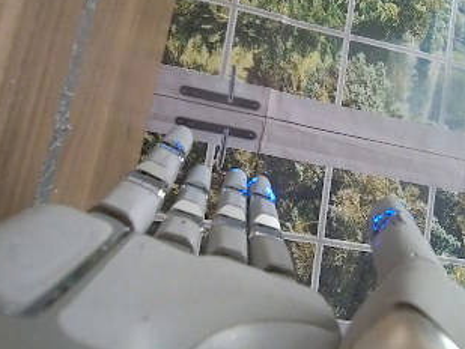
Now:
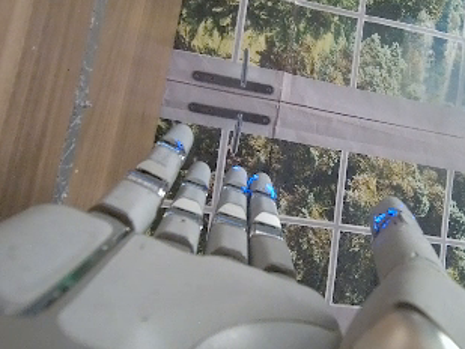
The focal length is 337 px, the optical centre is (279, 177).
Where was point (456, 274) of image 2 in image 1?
hidden
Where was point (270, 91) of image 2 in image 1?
[256, 106]
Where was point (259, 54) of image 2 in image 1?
[246, 71]
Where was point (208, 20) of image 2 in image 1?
[197, 36]
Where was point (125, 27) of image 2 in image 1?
[110, 50]
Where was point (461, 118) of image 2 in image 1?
[443, 136]
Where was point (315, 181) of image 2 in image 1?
[299, 196]
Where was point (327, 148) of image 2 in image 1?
[312, 163]
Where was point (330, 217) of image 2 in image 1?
[313, 231]
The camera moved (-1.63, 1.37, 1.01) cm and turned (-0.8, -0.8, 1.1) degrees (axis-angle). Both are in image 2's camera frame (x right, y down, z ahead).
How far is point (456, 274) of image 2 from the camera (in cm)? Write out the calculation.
Same point in image 1: hidden, so can't triangulate
Estimated depth ≈ 57.6 cm
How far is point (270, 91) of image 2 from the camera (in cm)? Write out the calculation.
Same point in image 1: (256, 106)
Lens distortion: small, but non-square pixels can throw off triangulation
Estimated depth ≈ 52.8 cm
